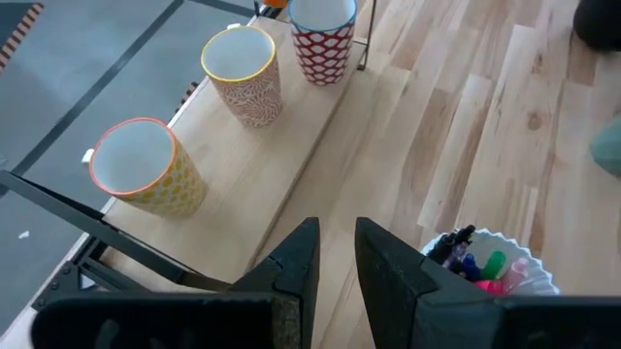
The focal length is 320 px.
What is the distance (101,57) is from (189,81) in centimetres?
62.2

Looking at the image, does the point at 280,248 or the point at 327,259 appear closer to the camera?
the point at 280,248

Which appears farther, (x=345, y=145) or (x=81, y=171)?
(x=81, y=171)

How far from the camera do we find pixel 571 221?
0.394 m

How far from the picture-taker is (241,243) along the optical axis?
36.6 cm

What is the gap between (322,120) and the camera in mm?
433

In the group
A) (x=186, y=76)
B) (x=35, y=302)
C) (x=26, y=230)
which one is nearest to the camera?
(x=35, y=302)

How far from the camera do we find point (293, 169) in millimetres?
404

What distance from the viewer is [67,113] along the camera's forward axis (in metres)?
1.665

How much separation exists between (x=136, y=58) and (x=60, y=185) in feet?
2.686

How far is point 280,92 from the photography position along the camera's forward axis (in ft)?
1.367

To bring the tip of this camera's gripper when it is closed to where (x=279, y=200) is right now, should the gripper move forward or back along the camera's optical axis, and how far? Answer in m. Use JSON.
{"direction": "forward", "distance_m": 0.278}

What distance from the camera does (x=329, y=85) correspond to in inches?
18.00

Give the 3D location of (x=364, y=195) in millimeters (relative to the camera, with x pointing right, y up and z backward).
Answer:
(70, -25, -427)

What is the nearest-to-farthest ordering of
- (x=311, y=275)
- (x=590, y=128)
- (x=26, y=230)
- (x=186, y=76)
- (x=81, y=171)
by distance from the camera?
(x=311, y=275), (x=590, y=128), (x=26, y=230), (x=81, y=171), (x=186, y=76)

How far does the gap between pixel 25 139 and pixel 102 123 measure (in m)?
0.404

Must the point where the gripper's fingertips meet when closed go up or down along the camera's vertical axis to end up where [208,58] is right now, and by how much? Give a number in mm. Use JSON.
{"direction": "up", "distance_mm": 154}

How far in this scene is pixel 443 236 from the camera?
0.274 metres

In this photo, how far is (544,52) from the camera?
51.6cm

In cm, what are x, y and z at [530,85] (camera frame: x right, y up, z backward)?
(34.2, 14.3, -48.9)

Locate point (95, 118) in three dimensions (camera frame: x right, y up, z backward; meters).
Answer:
(-1.142, 0.306, -1.636)

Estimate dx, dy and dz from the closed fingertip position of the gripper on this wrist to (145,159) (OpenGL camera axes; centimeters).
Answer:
(-18.4, 3.7, -21.5)

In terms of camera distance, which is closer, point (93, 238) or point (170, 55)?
point (93, 238)

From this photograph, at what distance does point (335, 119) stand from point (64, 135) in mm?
1731

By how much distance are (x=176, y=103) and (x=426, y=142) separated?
1510 mm

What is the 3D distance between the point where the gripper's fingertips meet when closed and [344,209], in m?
0.313

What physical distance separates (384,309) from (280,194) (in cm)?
32.0
